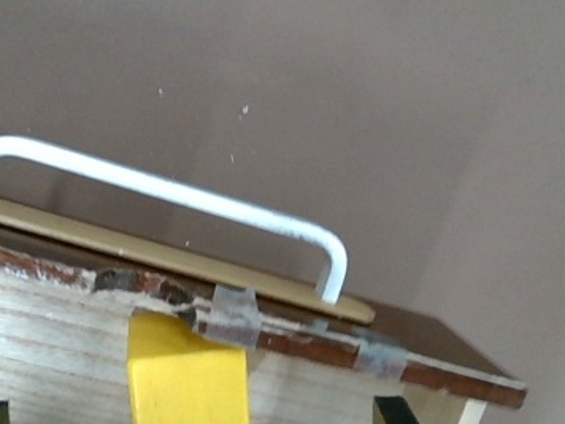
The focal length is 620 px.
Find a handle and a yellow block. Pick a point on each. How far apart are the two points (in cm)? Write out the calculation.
Handle: at (56, 156), depth ~ 24.6 cm
Yellow block: at (186, 378), depth ~ 25.1 cm
Offset in the image plane ~ 10.4 cm
Depth offset = 25.1 - 24.6 = 0.5 cm
Straight-line distance = sqrt(offset in the image plane**2 + depth offset**2) = sqrt(10.4**2 + 0.5**2) = 10.4 cm
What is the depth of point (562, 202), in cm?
44.3
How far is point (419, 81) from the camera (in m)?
0.409
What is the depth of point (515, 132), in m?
0.426
